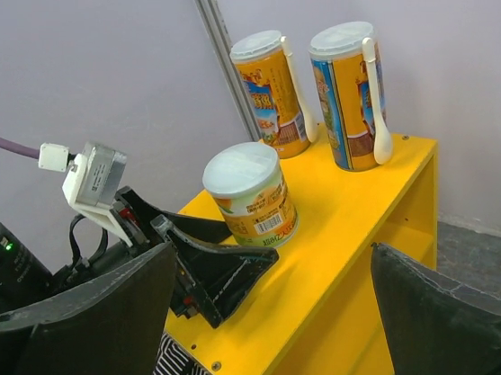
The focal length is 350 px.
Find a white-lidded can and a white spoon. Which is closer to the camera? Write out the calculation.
White-lidded can: pixel (243, 177), depth ~ 31.7 cm
White spoon: pixel (382, 140), depth ~ 36.7 cm
Comparison: 31.7 < 36.7
Closer: white-lidded can
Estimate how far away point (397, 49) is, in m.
0.57
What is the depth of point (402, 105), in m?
0.63
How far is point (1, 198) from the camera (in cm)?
58.7
